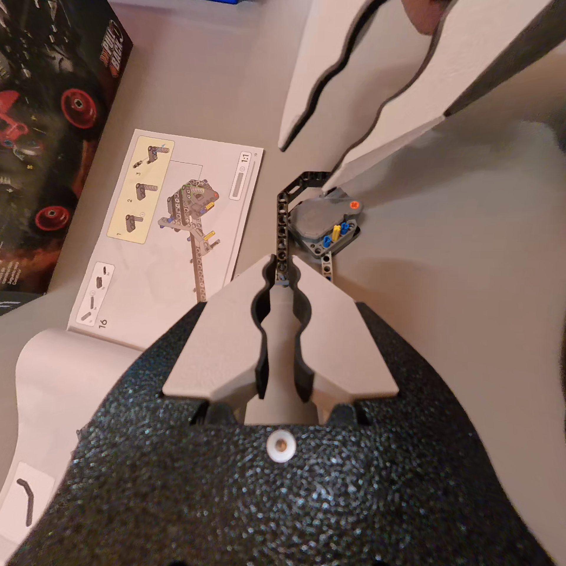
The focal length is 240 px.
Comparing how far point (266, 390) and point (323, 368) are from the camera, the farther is point (266, 390).
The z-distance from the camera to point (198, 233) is 8.2 inches.
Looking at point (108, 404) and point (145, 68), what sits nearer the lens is point (108, 404).
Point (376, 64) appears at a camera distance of 8.7 inches.
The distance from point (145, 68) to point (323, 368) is 12.9 inches.
